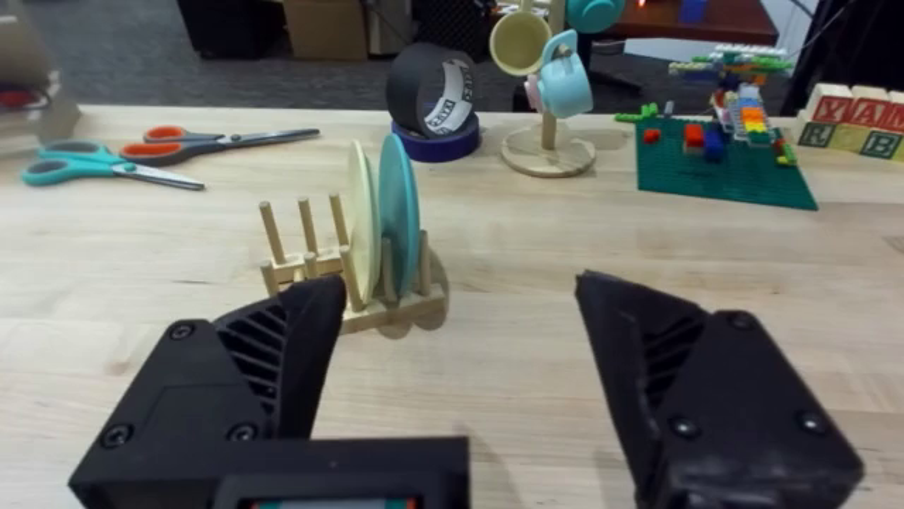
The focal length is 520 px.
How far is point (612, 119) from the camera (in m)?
0.624
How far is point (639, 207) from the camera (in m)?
0.485
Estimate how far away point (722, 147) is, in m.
0.522
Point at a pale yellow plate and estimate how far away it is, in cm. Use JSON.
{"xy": [362, 211], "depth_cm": 33.4}
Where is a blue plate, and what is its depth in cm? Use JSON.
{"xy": [400, 214], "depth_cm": 32.4}
